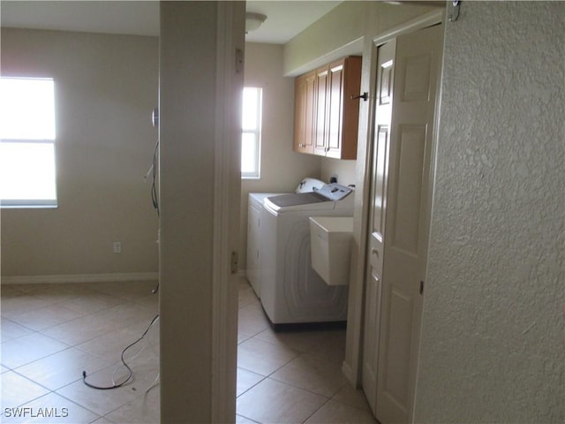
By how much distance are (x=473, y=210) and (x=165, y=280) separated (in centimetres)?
112

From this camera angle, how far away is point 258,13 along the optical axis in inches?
141

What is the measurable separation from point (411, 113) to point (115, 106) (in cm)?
329

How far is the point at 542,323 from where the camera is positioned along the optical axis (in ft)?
2.31

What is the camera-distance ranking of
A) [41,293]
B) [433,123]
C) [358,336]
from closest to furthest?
[433,123]
[358,336]
[41,293]

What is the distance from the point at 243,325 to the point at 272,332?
0.26 m

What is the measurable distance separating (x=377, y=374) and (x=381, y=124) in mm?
1326

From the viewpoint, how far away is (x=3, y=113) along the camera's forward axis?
452 centimetres

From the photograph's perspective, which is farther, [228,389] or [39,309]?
[39,309]

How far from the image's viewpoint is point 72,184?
4.59 meters

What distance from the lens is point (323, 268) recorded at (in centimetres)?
320

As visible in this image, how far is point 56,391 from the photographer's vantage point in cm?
269

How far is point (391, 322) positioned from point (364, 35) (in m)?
1.66

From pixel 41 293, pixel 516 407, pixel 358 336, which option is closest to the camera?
pixel 516 407

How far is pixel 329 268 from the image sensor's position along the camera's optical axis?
306cm

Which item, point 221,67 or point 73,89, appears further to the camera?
point 73,89

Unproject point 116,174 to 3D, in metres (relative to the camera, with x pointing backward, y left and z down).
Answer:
(-4.65, 1.63, -0.37)

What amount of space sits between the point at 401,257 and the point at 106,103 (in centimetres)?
344

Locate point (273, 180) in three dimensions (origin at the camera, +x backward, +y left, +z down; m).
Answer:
(-5.05, 0.10, -0.33)

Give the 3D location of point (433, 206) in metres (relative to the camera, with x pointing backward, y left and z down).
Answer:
(-1.06, -0.34, -0.01)

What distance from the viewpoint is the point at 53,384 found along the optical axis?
2.77m

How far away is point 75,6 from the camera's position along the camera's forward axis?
351cm

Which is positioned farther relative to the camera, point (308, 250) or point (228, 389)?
point (308, 250)
